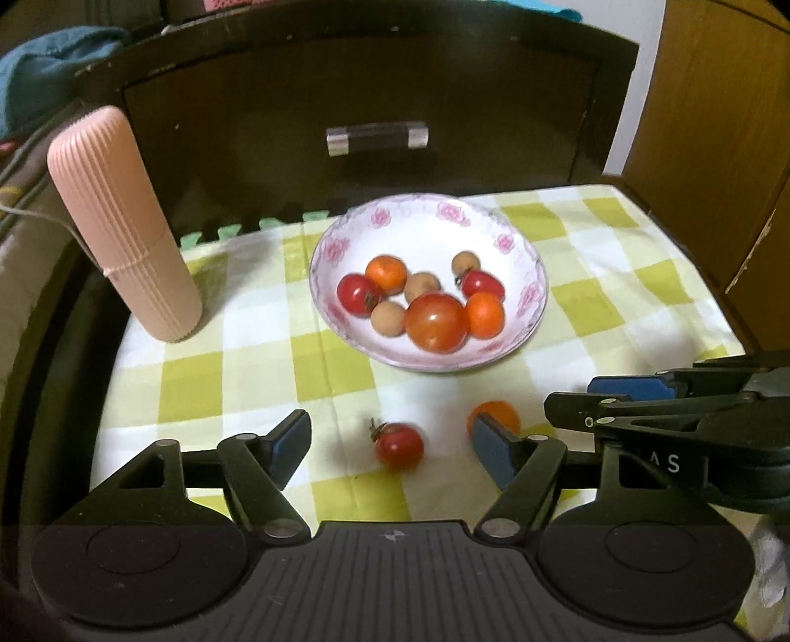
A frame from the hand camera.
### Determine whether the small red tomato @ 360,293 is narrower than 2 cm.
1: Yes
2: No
2

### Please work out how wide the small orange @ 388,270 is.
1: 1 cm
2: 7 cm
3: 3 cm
3

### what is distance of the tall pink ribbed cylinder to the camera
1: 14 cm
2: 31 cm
1

